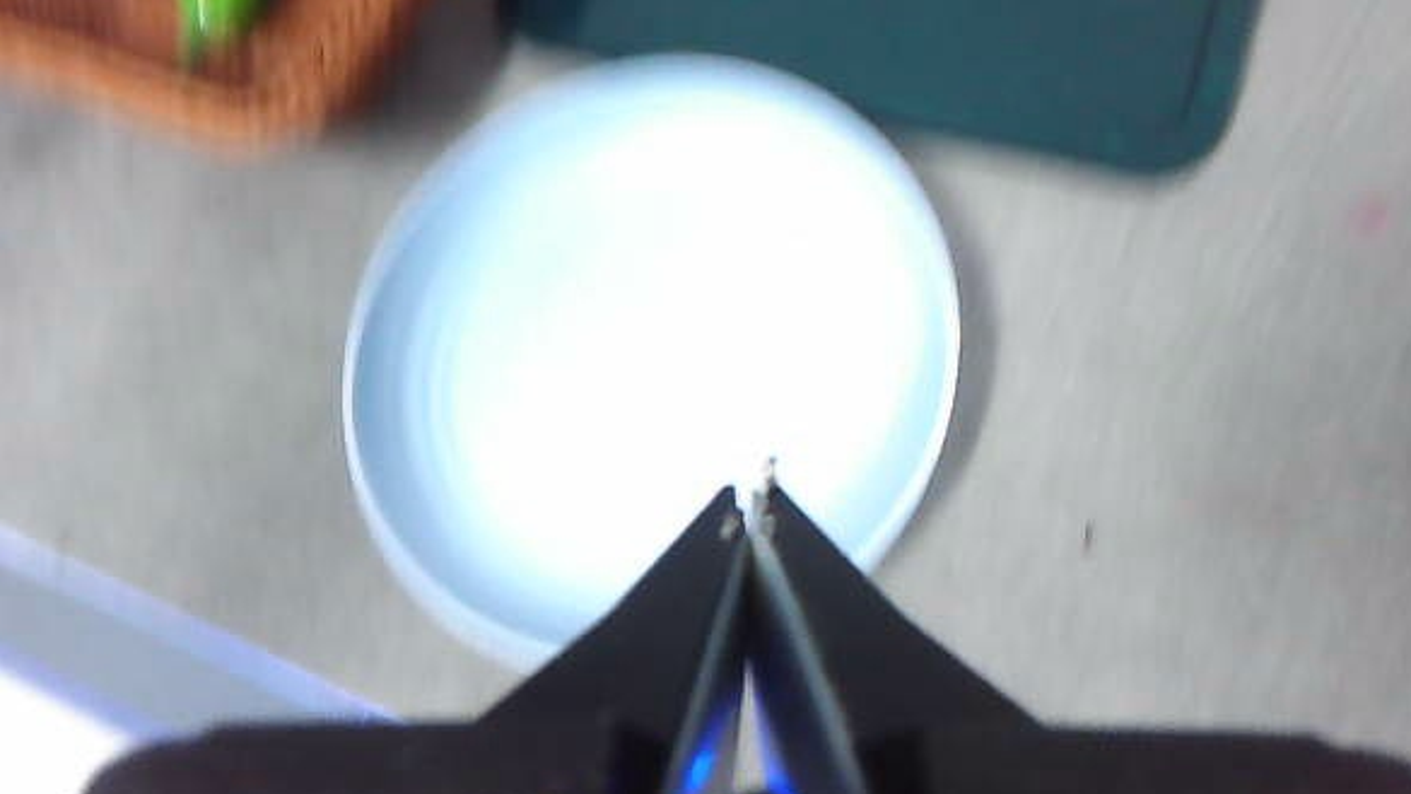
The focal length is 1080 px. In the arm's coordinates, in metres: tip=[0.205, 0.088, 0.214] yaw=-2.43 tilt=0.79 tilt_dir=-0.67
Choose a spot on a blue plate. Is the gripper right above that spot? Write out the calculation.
Blue plate: at (662, 334)
Where the gripper would land: (866, 659)
Error right in the image ≈ -0.064 m
Error up in the image ≈ 0.103 m
Image right, in the arm's axes = (cos(yaw), sin(yaw)) = (cos(-2.43), sin(-2.43)) = (-0.757, -0.653)
Image up, in the arm's axes = (-sin(yaw), cos(yaw)) = (0.653, -0.757)
Move = error right × image right + error up × image up = -0.064 × (-0.757, -0.653) + 0.103 × (0.653, -0.757) = (0.116, -0.036) m
New position = tip + move = (0.205, 0.088) + (0.116, -0.036) = (0.321, 0.052) m
Length of the move = √(0.116² + (-0.036)²) = 0.121 m
Lined up (within 0.02 m)? 0.121 ≥ 0.02, so no
